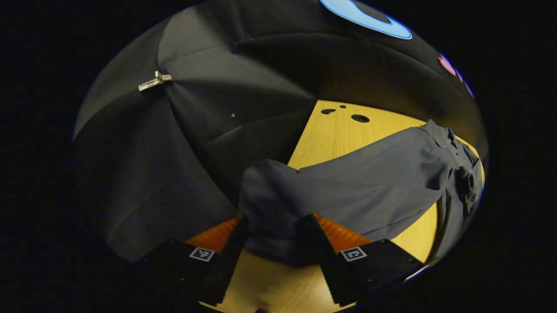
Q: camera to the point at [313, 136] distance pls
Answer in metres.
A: Looks like 0.287 m.
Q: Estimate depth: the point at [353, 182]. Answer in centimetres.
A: It's 18.0 cm away.
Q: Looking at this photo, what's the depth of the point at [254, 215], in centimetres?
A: About 15.9 cm.
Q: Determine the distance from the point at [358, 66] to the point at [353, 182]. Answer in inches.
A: I get 14.1 in.
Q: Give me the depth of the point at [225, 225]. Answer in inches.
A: 4.6 in.
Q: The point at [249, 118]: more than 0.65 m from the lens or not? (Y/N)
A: N
